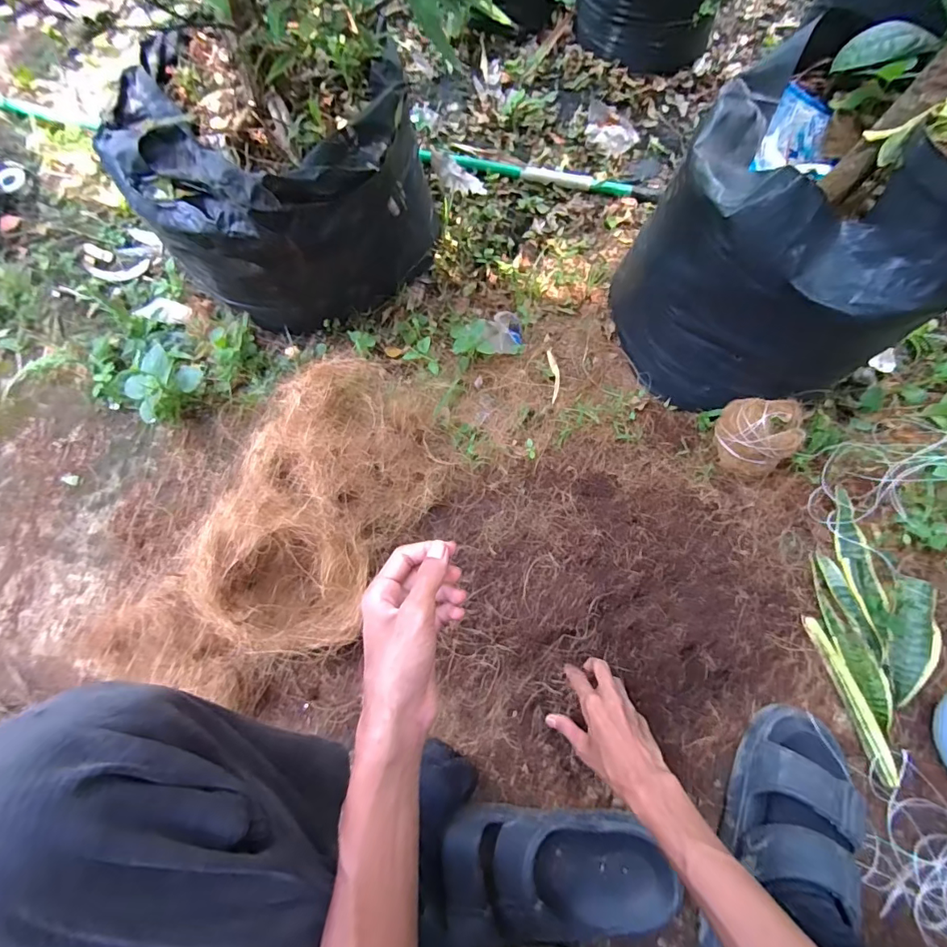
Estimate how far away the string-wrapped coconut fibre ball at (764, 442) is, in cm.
61.8
